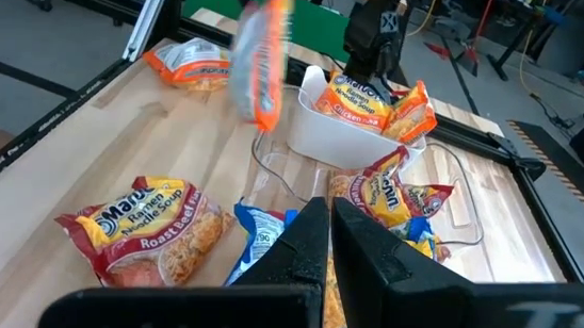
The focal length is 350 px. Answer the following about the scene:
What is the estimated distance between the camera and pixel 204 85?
21.57 inches

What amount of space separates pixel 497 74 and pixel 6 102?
15.421ft

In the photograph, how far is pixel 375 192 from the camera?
39.4cm

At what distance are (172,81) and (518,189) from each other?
648 mm

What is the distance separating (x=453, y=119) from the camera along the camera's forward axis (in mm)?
745

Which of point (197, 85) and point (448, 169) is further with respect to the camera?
point (448, 169)

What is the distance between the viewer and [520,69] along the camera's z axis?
15.127 feet

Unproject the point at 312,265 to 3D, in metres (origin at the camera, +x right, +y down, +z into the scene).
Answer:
(0.004, 0.019, 0.065)

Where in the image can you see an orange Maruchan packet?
(262, 58)

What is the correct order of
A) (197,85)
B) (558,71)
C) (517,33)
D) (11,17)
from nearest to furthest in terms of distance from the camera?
(197,85)
(11,17)
(517,33)
(558,71)

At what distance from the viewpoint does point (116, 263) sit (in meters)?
0.291

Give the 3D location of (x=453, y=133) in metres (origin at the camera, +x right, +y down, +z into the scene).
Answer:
(0.331, -0.062, 0.701)

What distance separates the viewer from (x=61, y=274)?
30.0 cm

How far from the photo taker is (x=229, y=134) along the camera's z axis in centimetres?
50.0

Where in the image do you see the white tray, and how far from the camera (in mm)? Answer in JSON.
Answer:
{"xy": [321, 127], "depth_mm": 477}

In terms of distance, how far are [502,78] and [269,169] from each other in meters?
4.659

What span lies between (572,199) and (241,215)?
3.074 metres

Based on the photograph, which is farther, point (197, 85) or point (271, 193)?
point (197, 85)

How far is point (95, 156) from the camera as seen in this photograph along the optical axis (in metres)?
0.400
